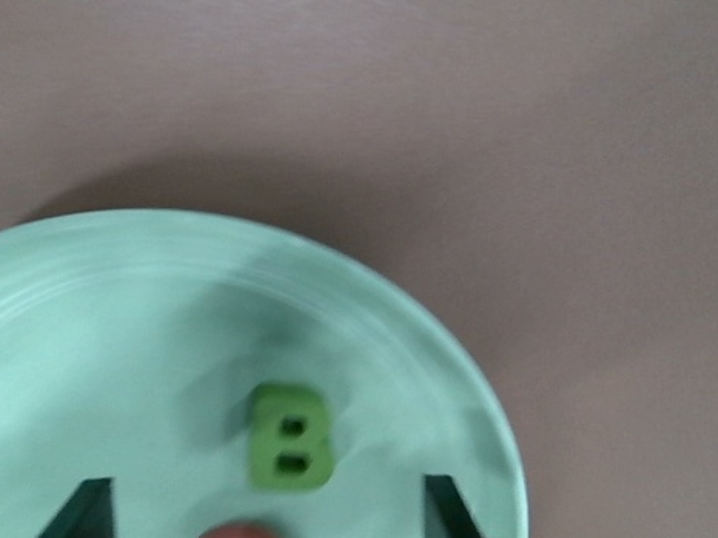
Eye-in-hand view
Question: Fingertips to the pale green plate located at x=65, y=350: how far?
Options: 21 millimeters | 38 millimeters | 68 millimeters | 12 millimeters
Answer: 68 millimeters

